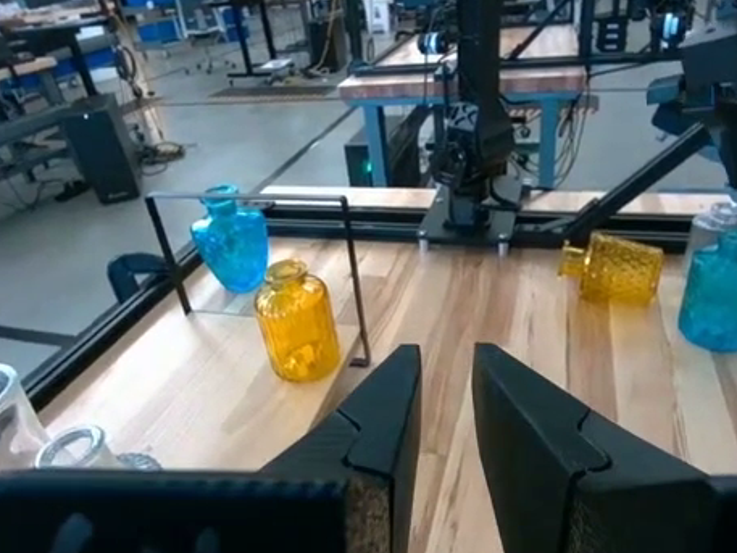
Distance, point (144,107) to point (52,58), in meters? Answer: 1.57 m.
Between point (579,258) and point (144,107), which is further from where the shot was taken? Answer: Point (144,107).
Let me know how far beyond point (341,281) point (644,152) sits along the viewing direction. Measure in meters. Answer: 2.26 m.
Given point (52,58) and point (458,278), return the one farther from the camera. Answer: Point (52,58).
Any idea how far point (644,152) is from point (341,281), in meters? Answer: 2.89 m.
